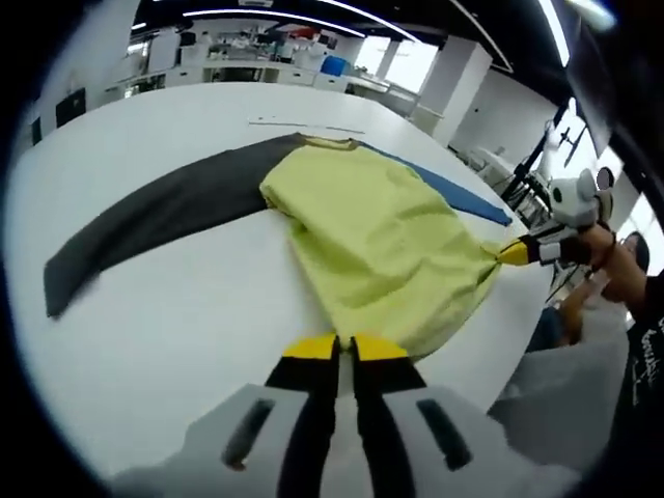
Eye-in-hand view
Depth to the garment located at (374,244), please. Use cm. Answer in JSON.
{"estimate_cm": 20.3}
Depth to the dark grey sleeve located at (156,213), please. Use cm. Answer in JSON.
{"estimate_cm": 16.9}
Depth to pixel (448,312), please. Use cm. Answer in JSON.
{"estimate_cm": 17.6}
